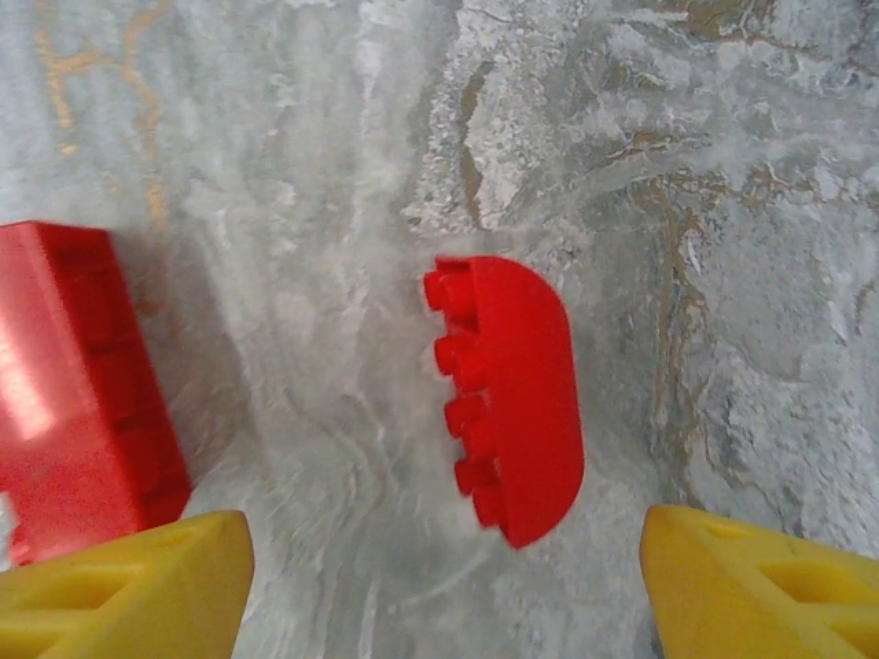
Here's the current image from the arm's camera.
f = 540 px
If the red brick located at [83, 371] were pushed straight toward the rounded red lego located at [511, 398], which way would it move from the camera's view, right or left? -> right
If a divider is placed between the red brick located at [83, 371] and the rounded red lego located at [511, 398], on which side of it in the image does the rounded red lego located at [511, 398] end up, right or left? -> right
